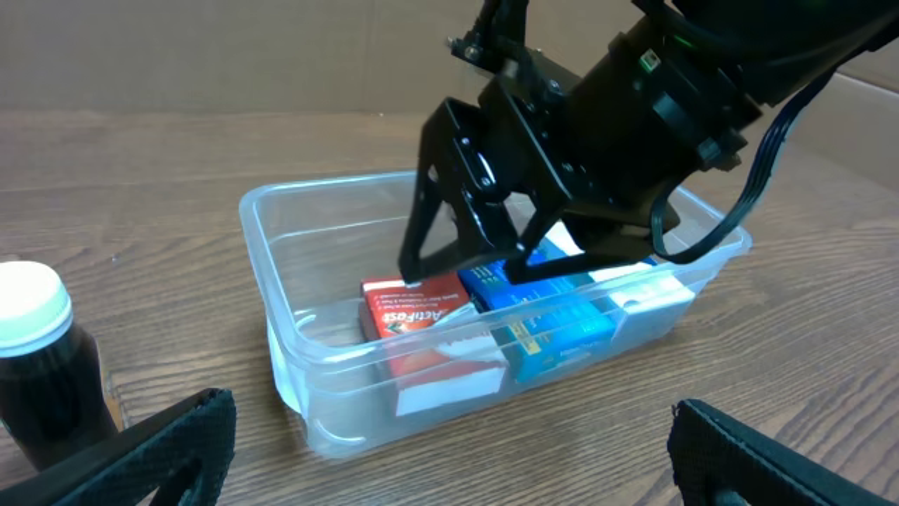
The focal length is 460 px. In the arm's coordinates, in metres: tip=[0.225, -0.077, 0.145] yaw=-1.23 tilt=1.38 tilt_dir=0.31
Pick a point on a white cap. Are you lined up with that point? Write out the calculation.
White cap: pixel (30, 305)
Spot straight below the gripper: below the image
Offset right in the image ≈ -0.134 m
Offset up in the image ≈ 0.055 m
Image right, in the arm's axes = (cos(yaw), sin(yaw)) = (cos(-1.23), sin(-1.23)) = (0.334, -0.942)
Image up, in the arm's axes = (-sin(yaw), cos(yaw)) = (0.942, 0.334)
Move = offset right × image right + offset up × image up = -0.134 × (0.334, -0.942) + 0.055 × (0.942, 0.334) = (0.007, 0.145) m
New position = tip + move = (0.225, -0.077) + (0.007, 0.145) = (0.232, 0.068) m
Distance to move = √(0.007² + 0.145²) = 0.145 m
Lined up (within 0.02 m)? 0.145 ≥ 0.02, so no
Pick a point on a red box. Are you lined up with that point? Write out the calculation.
Red box: pixel (415, 312)
Spot straight below the gripper: below the image
Offset right in the image ≈ 0.000 m
Offset up in the image ≈ 0.153 m
Image right, in the arm's axes = (cos(yaw), sin(yaw)) = (cos(-1.23), sin(-1.23)) = (0.334, -0.942)
Image up, in the arm's axes = (-sin(yaw), cos(yaw)) = (0.942, 0.334)
Move = offset right × image right + offset up × image up = 0.000 × (0.334, -0.942) + 0.153 × (0.942, 0.334) = (0.144, 0.051) m
New position = tip + move = (0.225, -0.077) + (0.144, 0.051) = (0.369, -0.026) m
Distance to move = √(0.144² + 0.051²) = 0.153 m
Lined up (within 0.02 m)? 0.153 ≥ 0.02, so no
